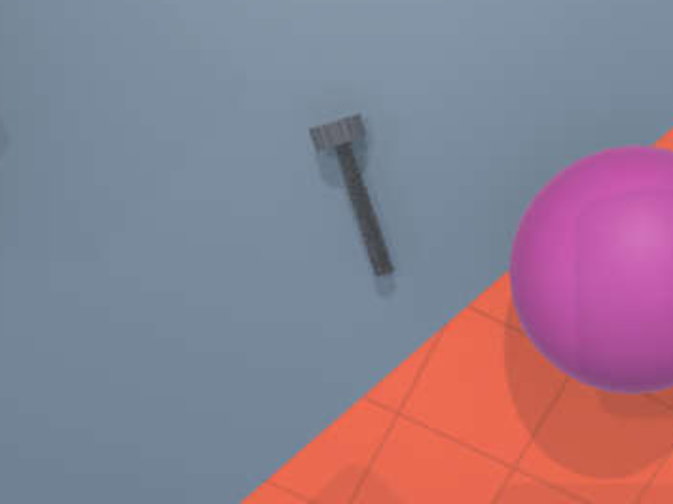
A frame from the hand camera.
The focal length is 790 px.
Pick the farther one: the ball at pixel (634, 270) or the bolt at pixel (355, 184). The bolt is the farther one.
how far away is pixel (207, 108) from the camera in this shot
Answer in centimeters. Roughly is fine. It's 19 cm away.
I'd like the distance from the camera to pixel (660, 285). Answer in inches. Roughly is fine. Pixel (660, 285) sits about 5 in away.
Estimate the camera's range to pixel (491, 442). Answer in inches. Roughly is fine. It's 8 in away.
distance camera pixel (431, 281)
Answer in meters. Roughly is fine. 0.19 m, roughly.
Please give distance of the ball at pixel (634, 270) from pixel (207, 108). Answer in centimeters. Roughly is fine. Somewhere around 11 cm.
